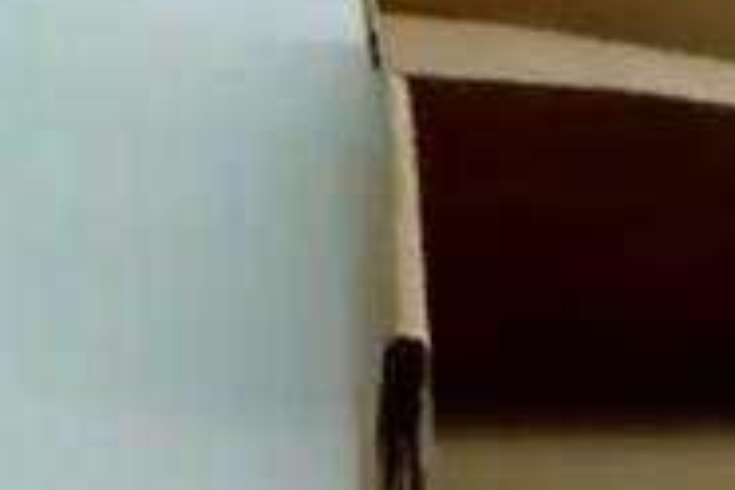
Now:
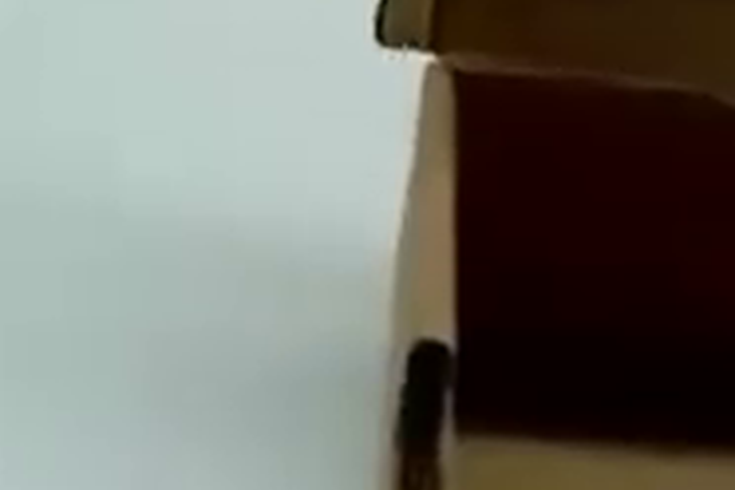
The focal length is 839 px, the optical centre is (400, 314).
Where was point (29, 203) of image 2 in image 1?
[12, 218]
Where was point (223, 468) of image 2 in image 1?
[214, 465]
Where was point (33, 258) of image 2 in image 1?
[19, 272]
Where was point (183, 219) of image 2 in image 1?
[163, 229]
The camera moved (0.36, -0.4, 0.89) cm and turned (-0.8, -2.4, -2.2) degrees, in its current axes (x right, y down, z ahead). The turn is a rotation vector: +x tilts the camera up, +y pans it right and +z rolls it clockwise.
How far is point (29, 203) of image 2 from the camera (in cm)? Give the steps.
Match in image 1: (12, 218)
Lens distortion: too large to triangulate
Estimated depth ≈ 23.9 cm
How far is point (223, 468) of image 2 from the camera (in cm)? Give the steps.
Match in image 1: (214, 465)
Lens distortion: small
Without the rotation = (214, 465) rotated by (0.8, 2.4, 2.2) degrees = (246, 445)
Parallax in x = 246 − 223 = 23 px
Pixels from centre = 246 − 400 = -154 px
Depth = (focal length × move right − pixels from centre × move ahead) ÷ parallax = (839 × 0.36 − (-154) × 0.89) ÷ 23 = (302.04 − (-137.06)) ÷ 23 = 439.1 ÷ 23 = 19.1 cm
